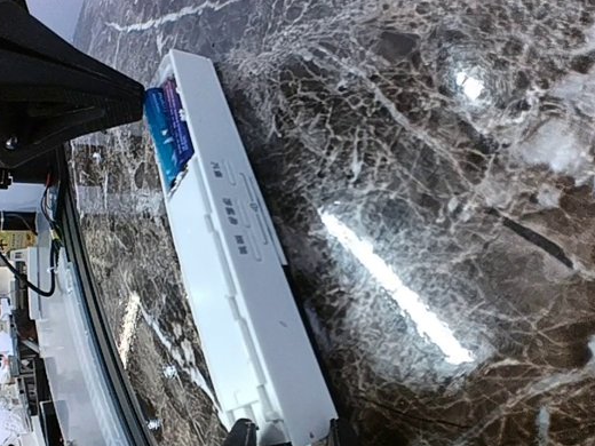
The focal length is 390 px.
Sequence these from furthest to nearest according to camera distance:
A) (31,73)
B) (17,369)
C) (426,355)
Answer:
(17,369) → (31,73) → (426,355)

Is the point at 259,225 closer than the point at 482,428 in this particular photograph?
No

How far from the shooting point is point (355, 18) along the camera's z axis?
0.335ft

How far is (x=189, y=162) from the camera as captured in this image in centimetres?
12.5

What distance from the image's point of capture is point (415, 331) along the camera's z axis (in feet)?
0.286

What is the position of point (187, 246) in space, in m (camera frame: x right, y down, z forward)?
(-0.035, 0.007, 0.121)

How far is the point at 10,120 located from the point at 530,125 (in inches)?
7.25

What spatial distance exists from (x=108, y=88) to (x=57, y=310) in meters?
0.449

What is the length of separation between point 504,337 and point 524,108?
0.048 metres

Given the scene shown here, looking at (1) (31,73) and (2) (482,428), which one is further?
(1) (31,73)

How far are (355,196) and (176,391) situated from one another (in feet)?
0.472

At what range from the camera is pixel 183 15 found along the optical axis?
0.619 feet

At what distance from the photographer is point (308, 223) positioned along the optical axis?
0.376 ft

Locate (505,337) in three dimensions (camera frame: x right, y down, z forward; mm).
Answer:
(43, 23, 71)

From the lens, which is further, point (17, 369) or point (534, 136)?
point (17, 369)

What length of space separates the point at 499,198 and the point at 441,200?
0.014 m

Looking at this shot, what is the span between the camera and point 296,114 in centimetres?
12.0

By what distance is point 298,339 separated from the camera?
0.341 ft

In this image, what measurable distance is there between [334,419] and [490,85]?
0.086 m

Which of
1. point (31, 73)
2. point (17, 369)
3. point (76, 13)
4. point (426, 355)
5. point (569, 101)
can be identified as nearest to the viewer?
point (569, 101)

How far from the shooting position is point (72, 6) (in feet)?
1.690

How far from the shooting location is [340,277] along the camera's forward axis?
105 mm

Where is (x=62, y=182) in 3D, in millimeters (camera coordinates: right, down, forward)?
(-291, -52, 425)
